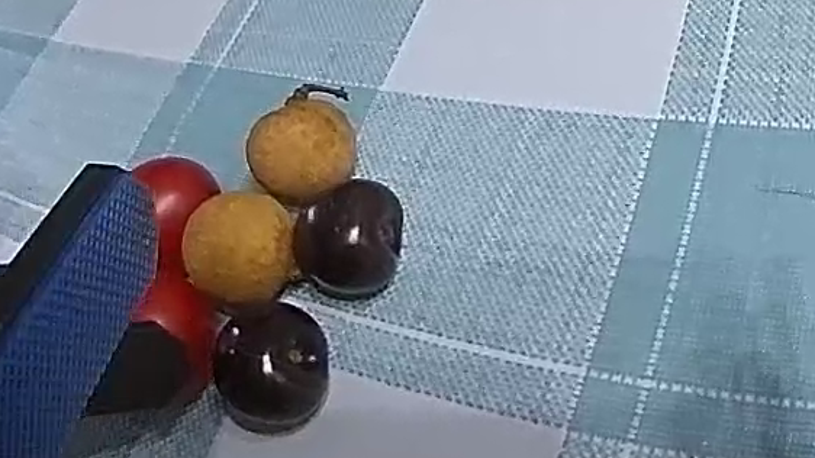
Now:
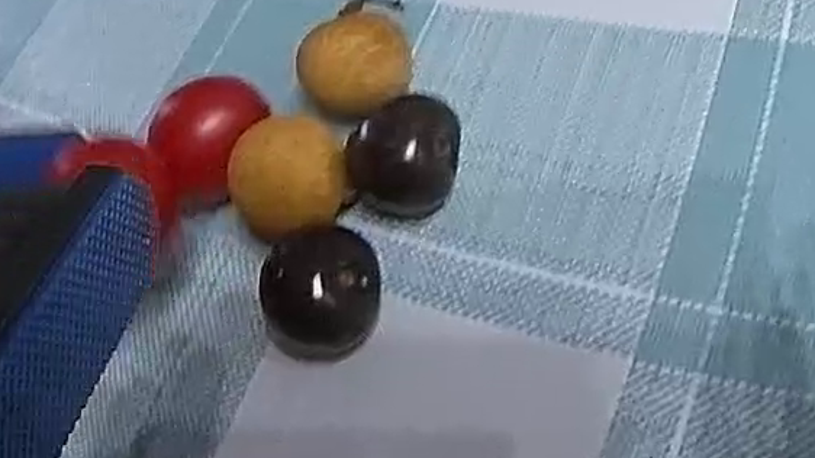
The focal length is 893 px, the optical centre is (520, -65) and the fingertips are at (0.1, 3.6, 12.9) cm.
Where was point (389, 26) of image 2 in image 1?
[333, 114]
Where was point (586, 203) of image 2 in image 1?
[522, 283]
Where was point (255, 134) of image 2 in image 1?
[208, 209]
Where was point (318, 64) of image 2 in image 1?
[266, 151]
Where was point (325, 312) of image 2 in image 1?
[275, 388]
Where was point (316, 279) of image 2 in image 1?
[267, 357]
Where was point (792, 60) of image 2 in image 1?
[721, 140]
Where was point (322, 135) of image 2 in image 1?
[272, 210]
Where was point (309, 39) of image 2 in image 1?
[258, 127]
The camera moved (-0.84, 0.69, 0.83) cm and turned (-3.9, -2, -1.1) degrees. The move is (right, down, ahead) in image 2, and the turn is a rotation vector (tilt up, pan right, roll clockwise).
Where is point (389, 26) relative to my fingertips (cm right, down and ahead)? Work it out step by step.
Match in image 1: (333, 114)
Lens distortion: too large to triangulate
Depth ≈ 21.0 cm
Right of the camera = (x - centre x) × depth / focal length = (389 - 520) × 21.0 / 893 = -3.1 cm
Down from the camera = (y - centre y) × depth / focal length = (26 - (-65)) × 21.0 / 893 = 2.1 cm
Offset = (right, down, depth) - fingertips = (-3.1, 2.1, 21.0) - (0.1, 3.6, 12.9) = (-3.2, -1.5, 8.1) cm
Between the fingers? no
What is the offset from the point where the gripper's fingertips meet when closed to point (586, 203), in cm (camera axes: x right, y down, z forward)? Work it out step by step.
Match in image 1: (522, 283)
Lens distortion: too large to triangulate
Depth ≈ 18.2 cm
Right of the camera ≈ 1.4 cm
Down from the camera ≈ 5.7 cm
Offset = (right, down, depth) - fingertips = (1.4, 5.7, 18.2) - (0.1, 3.6, 12.9) = (1.3, 2.1, 5.3) cm
Between the fingers? no
